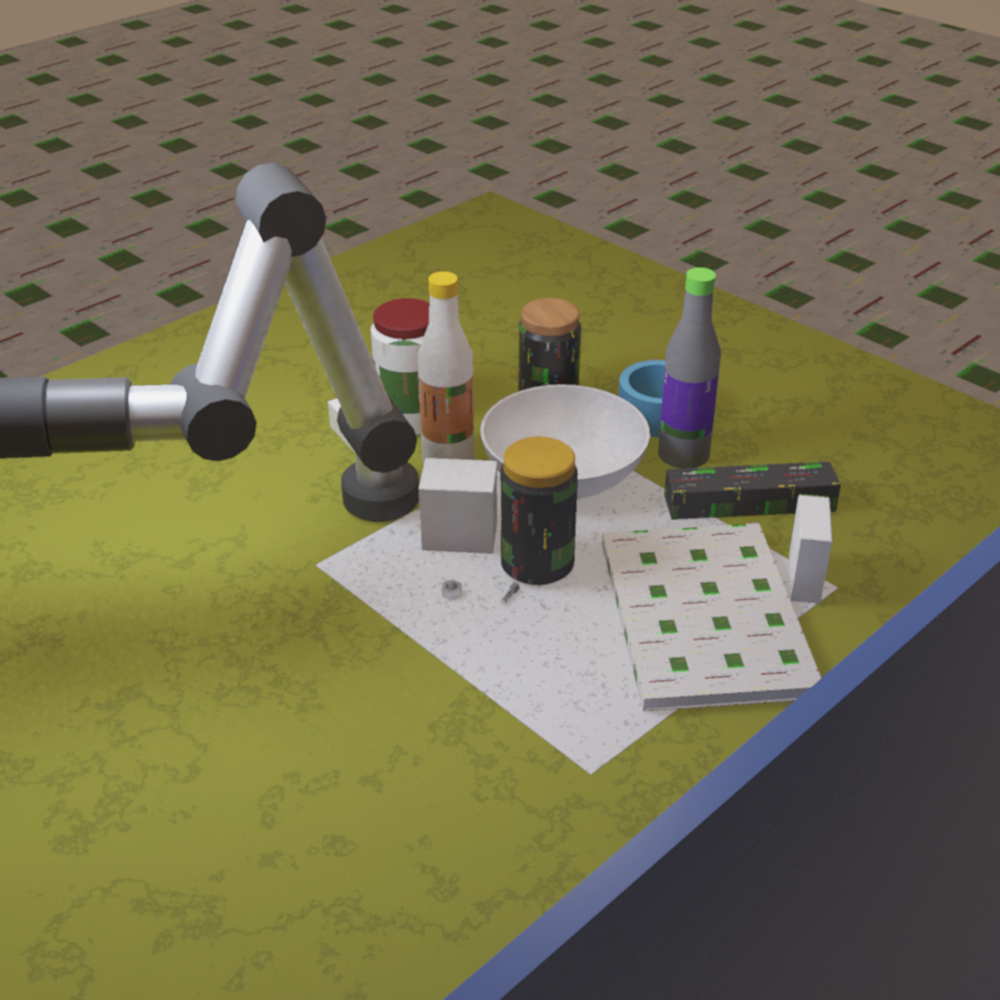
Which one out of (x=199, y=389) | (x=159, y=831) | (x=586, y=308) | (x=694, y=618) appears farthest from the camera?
(x=586, y=308)

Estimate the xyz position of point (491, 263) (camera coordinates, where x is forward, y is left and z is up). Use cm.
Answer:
(197.7, 1.2, 34.0)

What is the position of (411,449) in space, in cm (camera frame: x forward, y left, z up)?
(145.4, 9.4, 5.3)

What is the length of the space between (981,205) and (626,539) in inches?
132.12

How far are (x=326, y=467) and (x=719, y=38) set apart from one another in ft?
15.023

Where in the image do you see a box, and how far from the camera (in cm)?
[458, 505], 141.0 cm

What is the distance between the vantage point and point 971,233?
4178mm

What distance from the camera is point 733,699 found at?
4.156ft

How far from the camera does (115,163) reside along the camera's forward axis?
460.8 cm

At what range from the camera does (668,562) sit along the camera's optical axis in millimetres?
1408

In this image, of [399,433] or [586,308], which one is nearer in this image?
[399,433]

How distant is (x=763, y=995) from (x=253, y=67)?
492.6cm

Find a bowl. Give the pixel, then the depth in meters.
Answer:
[576, 422], 1.602 meters

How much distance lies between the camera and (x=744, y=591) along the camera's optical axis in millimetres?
1372

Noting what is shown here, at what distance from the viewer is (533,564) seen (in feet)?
4.529

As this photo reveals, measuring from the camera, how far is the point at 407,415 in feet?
5.241

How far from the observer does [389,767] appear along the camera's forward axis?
1208 millimetres

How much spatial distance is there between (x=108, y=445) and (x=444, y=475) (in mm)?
351

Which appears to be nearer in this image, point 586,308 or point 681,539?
point 681,539
